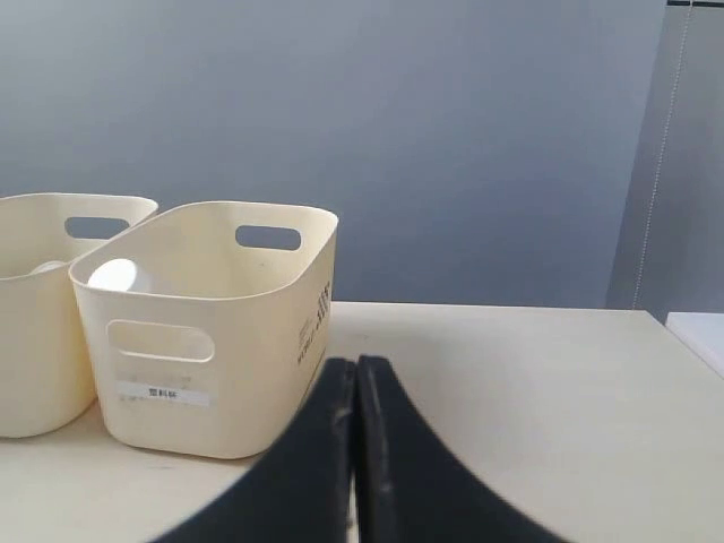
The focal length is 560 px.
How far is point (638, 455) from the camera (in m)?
0.464
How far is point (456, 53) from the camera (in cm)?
91.7
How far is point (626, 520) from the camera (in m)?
0.398
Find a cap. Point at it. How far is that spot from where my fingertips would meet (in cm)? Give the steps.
Where the fingertips would meet: pixel (357, 395), depth: about 12.0 cm
Cap: pixel (112, 275), depth: about 40.9 cm
Ahead = object depth - fingertip depth = 40.9 - 12.0 = 28.9 cm
Right of the fingertips: about -18.0 cm
Down from the fingertips: about -1.2 cm
Distance = sqrt(ahead^2 + right^2 + down^2) = sqrt(28.9^2 + (-18.0)^2 + (-1.2)^2) = 34.1 cm
